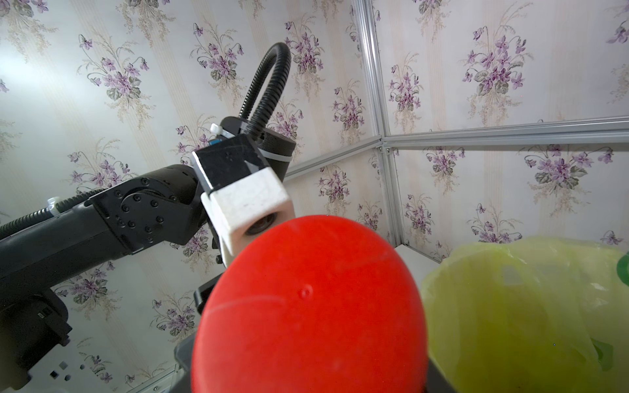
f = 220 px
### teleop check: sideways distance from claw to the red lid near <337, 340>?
That's 0.5 cm right.

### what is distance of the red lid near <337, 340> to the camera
The camera is 5.5 cm from the red lid near <337, 340>.

